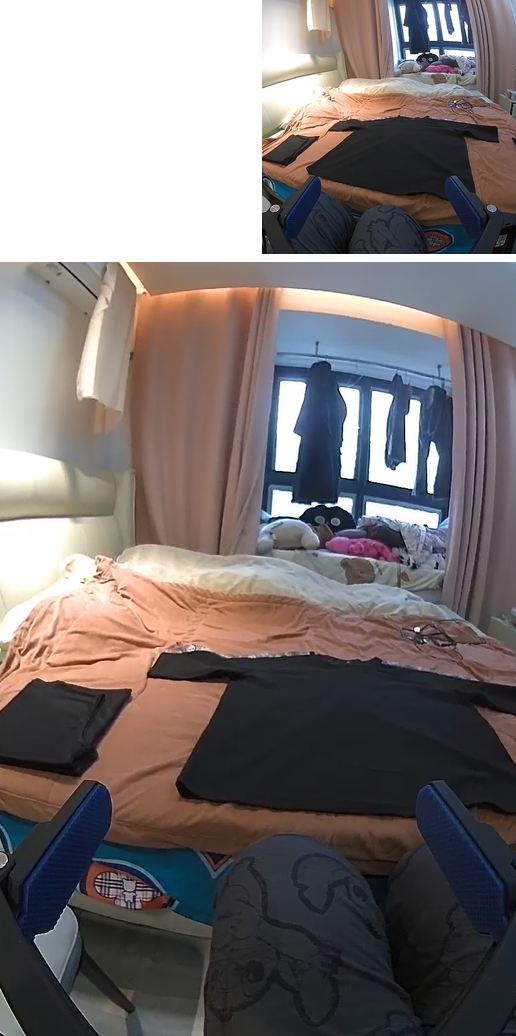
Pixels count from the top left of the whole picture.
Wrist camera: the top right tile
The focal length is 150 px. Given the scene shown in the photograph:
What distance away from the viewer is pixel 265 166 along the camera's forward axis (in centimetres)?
51.9

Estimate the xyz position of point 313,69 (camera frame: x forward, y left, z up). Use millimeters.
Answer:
(1342, 750, 589)

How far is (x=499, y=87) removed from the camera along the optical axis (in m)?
1.464

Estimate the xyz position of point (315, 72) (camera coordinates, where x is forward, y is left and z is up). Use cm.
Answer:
(136.6, 73.9, 56.1)

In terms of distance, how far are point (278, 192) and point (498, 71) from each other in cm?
220.5

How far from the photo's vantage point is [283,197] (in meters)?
0.530

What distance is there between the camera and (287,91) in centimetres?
101.8

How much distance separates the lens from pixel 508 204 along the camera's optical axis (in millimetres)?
284

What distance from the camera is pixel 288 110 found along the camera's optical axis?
1015 mm

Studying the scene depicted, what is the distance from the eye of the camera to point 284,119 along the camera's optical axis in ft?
3.215

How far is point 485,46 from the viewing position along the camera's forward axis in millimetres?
1340

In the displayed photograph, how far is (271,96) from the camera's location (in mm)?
865

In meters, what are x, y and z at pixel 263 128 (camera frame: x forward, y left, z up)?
(0.796, 0.865, 0.007)
